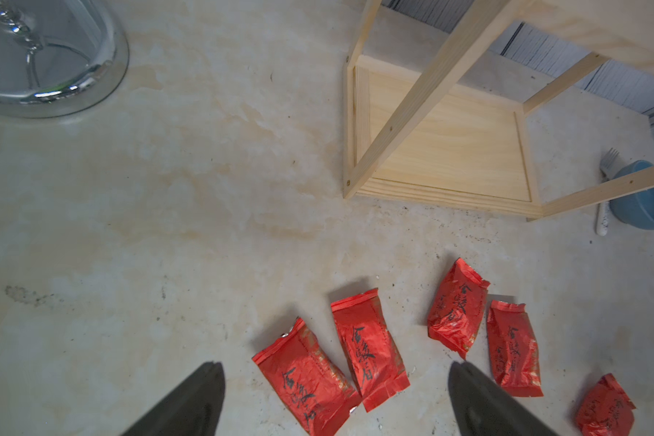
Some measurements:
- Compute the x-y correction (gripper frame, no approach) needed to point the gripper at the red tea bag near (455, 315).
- Right 13.8 centimeters and down 11.0 centimeters
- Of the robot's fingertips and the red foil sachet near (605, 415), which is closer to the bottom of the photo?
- The red foil sachet near (605, 415)
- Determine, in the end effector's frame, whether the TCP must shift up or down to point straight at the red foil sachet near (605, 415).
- Down
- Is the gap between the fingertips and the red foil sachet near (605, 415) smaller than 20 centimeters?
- No
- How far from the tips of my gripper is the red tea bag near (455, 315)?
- 22.4 centimeters
